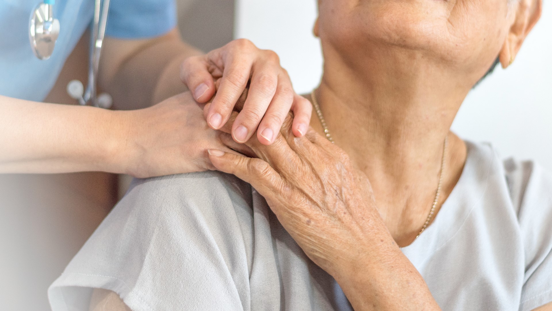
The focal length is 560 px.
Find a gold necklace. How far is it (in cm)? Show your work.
Location: (440, 174)
Edge pixels: (310, 97), (439, 196)
Size in the image = sqrt((439 - 310)^2 + (196 - 97)^2) = 163 px
Actual size ≈ 12.0 cm
Depth = focal length * actual size / size in the image = 560 * 12.0 / 163 = 41.2 cm
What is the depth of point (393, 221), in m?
0.41
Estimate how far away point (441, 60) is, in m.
0.37
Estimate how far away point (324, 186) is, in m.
0.35
